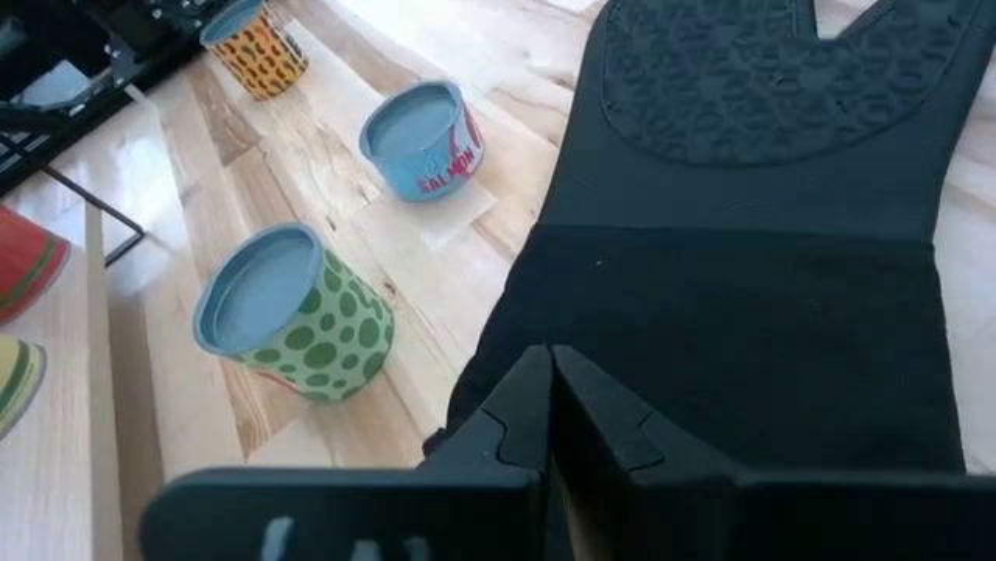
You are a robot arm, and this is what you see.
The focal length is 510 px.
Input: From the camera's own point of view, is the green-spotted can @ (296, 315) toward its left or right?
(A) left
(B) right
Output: A
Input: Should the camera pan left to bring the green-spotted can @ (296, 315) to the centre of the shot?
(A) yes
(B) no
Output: A
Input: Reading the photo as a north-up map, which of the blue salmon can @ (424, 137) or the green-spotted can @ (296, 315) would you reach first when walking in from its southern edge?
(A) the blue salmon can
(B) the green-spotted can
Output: B
